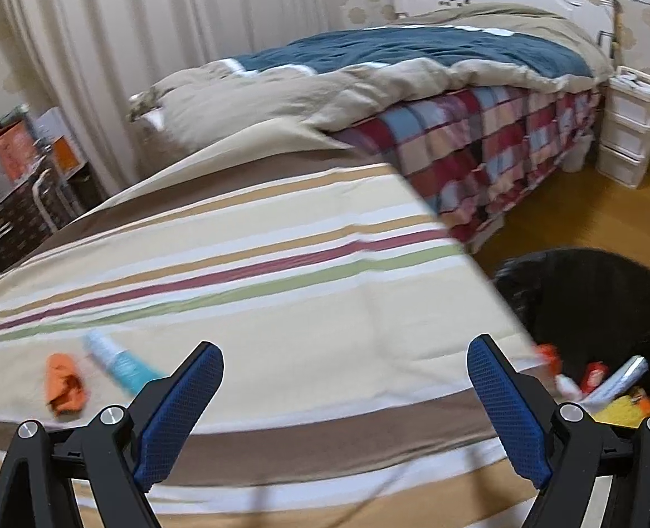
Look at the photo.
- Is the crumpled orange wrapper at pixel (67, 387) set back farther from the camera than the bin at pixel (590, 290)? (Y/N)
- N
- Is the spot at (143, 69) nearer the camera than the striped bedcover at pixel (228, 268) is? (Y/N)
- N
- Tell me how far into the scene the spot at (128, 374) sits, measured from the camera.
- roughly 0.18 meters
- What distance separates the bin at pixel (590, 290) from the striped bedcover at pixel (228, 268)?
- roughly 0.35 meters
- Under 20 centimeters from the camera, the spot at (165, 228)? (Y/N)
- N
